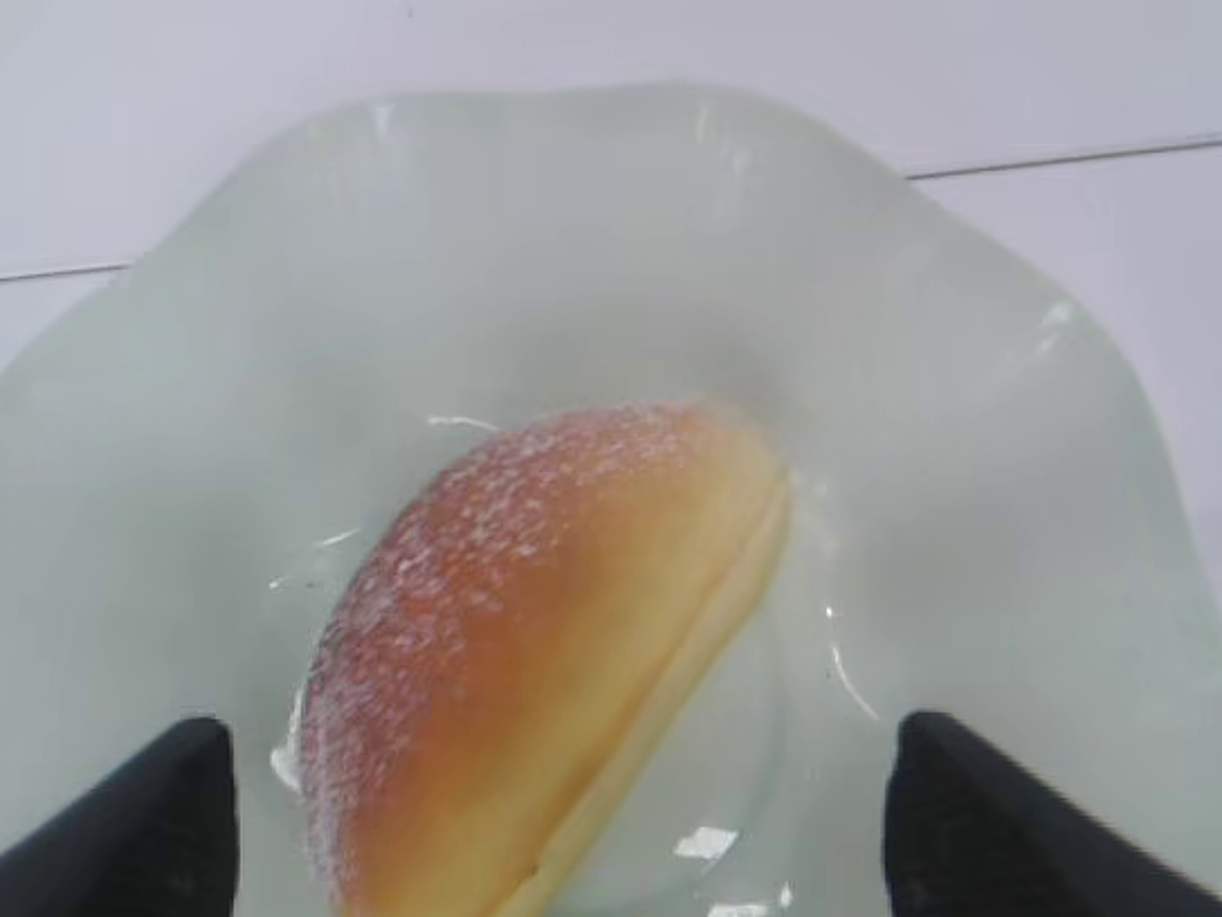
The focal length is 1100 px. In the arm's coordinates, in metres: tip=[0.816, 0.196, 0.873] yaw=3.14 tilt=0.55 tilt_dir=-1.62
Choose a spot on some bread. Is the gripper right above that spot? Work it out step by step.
Bread: at (517, 646)
Where the gripper would land: (547, 771)
Offset right in the image ≈ -0.005 m
Offset up in the image ≈ 0.018 m
Image right, in the arm's axes = (cos(yaw), sin(yaw)) = (cos(3.14), sin(3.14)) = (-1.000, 0.002)
Image up, in the arm's axes = (-sin(yaw), cos(yaw)) = (-0.002, -1.000)
Move = offset right * image right + offset up * image up = -0.005 * (-1.000, 0.002) + 0.018 * (-0.002, -1.000) = (0.005, -0.018) m
Goal = tip + move = (0.816, 0.196) + (0.005, -0.018) = (0.821, 0.178) m
Length of the move = sqrt(0.005^2 + (-0.018)^2) = 0.019 m
Lined up (within 0.02 m)? 0.019 < 0.02, so yes
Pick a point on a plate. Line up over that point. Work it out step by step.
Plate: at (421, 275)
Where the gripper would land: (547, 771)
Offset right in the image ≈ -0.023 m
Offset up in the image ≈ 0.087 m
Image right, in the arm's axes = (cos(yaw), sin(yaw)) = (cos(3.14), sin(3.14)) = (-1.000, 0.002)
Image up, in the arm's axes = (-sin(yaw), cos(yaw)) = (-0.002, -1.000)
Move = offset right * image right + offset up * image up = -0.023 * (-1.000, 0.002) + 0.087 * (-0.002, -1.000) = (0.023, -0.087) m
Goal = tip + move = (0.816, 0.196) + (0.023, -0.087) = (0.839, 0.109) m
Length of the move = sqrt(0.023^2 + (-0.087)^2) = 0.090 m
Lined up before moving (within 0.02 m)? 0.090 >= 0.02, so no
